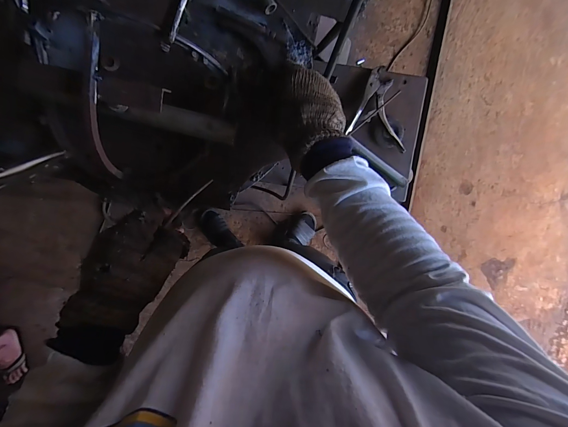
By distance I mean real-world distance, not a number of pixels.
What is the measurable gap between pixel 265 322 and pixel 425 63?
4.706 feet

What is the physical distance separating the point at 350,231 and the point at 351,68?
0.596m

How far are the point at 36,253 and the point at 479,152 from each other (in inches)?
84.29

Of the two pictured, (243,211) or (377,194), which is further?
(243,211)

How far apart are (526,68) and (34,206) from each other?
2.430 metres

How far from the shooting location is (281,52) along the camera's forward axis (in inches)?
16.44

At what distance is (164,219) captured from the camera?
0.358 metres

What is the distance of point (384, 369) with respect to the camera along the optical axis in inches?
8.17

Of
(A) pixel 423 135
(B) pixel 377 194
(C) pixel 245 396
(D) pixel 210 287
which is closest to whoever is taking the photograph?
(C) pixel 245 396

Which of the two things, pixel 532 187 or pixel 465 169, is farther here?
pixel 532 187

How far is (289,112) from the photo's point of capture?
344 mm

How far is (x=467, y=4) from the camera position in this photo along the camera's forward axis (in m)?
1.308

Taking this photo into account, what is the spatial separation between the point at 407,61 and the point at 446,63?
0.616 feet

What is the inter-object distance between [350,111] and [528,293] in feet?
5.331

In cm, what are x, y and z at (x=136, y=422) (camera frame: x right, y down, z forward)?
(-9.2, 12.9, 17.6)

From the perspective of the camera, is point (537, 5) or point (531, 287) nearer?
point (537, 5)

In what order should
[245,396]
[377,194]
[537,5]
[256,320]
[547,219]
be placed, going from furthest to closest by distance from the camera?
[547,219], [537,5], [377,194], [256,320], [245,396]

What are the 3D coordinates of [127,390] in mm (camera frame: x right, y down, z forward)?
(-111, 126, 203)

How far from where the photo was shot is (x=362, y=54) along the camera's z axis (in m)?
1.272

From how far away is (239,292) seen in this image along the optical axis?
0.272 metres

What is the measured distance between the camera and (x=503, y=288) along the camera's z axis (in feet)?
4.950

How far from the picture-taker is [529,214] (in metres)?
1.517

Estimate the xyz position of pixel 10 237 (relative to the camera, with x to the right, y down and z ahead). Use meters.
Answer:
(-1.215, 0.108, 1.265)
